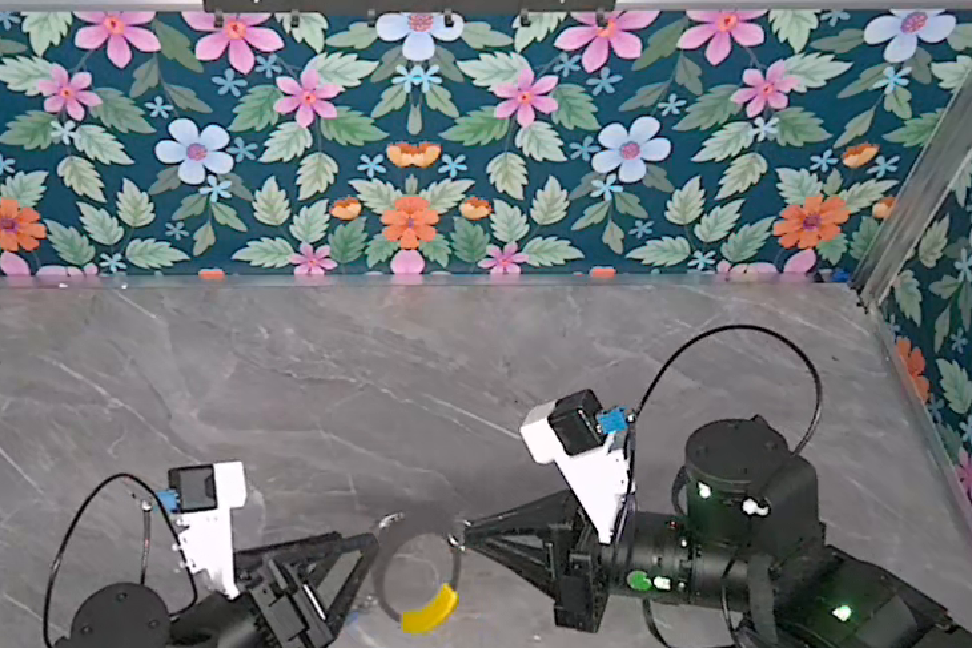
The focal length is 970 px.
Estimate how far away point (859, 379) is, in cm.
114.4
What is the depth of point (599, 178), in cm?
115.9
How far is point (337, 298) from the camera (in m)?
1.23
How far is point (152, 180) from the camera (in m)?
1.15
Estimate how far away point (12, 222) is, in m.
1.20
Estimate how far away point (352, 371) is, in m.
1.14
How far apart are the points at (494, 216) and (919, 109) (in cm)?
48.0
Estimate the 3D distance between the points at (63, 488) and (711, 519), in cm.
70.8
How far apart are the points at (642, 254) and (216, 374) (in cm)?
55.5
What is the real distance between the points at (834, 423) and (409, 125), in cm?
58.6
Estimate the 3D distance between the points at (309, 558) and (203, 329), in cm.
59.1
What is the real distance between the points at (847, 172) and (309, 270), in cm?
65.9
